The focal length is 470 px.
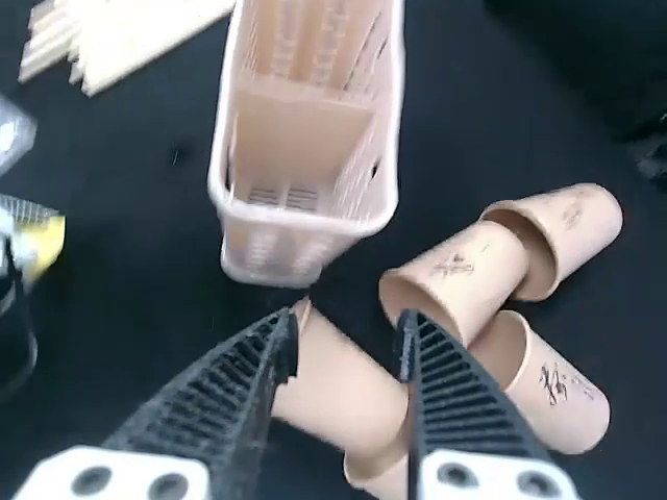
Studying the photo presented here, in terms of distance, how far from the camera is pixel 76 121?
1.098 ft

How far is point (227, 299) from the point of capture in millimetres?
329

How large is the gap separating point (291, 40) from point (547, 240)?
0.685ft

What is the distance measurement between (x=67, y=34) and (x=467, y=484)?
1.277 feet

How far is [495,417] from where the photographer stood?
0.088 metres

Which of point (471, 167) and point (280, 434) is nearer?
point (280, 434)

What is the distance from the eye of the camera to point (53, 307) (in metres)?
0.308

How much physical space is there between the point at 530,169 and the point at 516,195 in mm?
27

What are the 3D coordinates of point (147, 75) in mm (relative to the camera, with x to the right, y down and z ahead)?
(-132, -124, 349)

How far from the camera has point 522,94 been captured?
399 mm

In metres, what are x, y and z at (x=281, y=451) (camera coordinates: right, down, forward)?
(-0.030, 0.138, 0.316)

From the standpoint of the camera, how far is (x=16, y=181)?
0.320m

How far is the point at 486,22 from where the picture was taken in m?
0.406

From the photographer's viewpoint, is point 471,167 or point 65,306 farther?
point 471,167

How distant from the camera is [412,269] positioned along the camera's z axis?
0.302 metres

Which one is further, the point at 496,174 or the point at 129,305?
the point at 496,174

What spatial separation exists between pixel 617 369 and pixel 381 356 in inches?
7.53
